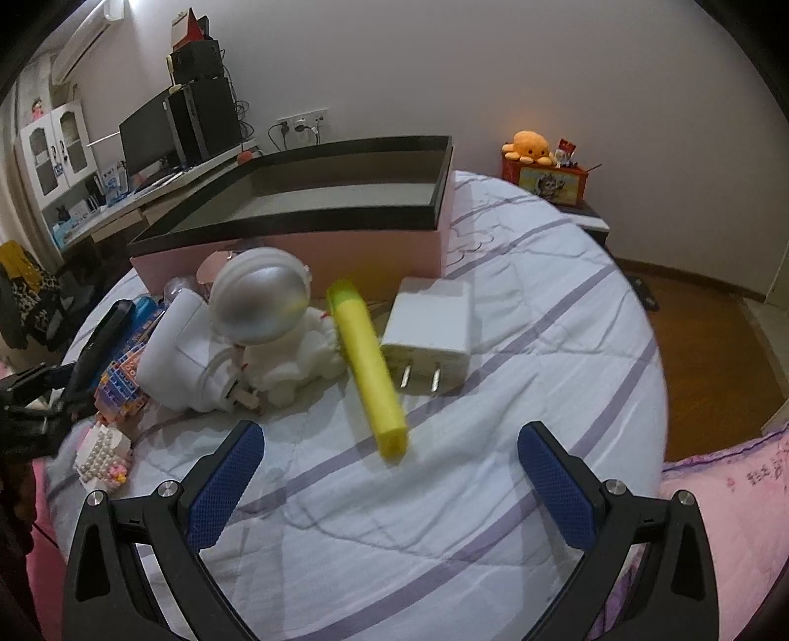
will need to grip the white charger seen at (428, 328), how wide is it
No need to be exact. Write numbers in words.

thirty-seven millimetres

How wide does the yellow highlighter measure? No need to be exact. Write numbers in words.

fourteen millimetres

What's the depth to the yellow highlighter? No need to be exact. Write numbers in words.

one hundred forty-seven millimetres

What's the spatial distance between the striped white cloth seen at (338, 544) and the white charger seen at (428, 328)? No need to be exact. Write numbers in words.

ninety-six millimetres

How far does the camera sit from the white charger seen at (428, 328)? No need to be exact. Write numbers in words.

one hundred thirty-four millimetres

